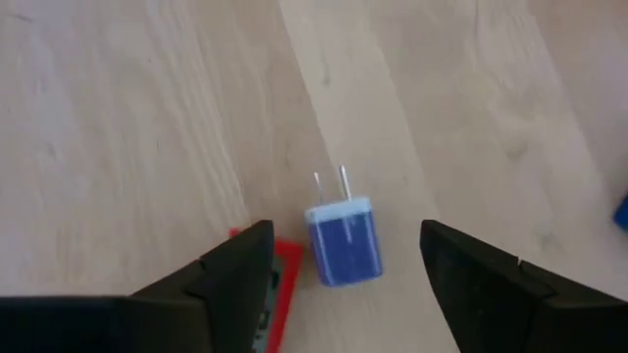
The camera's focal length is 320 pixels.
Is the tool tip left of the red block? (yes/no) no
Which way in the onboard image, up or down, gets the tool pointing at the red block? down
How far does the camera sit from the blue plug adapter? 135 millimetres
